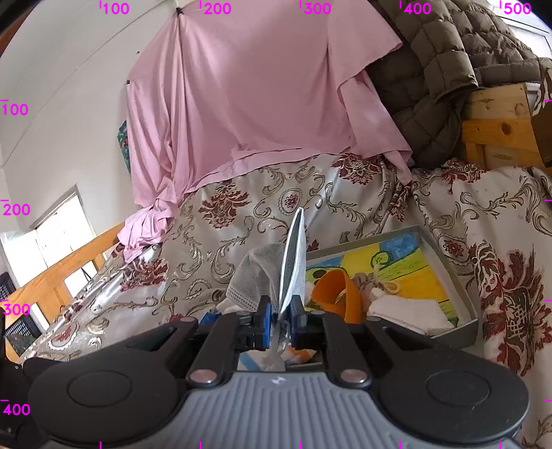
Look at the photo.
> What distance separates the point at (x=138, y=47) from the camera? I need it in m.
0.91 meters
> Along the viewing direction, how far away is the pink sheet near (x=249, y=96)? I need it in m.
0.90 meters
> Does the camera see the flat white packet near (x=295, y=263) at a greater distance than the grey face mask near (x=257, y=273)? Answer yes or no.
no
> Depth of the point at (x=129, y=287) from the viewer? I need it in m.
0.52 meters
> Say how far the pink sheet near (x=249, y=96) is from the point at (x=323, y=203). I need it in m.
0.64 meters
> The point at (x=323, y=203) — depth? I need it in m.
0.55 meters
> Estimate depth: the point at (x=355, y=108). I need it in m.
0.62 meters
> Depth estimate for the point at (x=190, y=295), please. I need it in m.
0.48 meters
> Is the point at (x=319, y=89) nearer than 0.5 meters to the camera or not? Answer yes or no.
no
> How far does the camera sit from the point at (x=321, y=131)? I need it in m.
0.89 meters
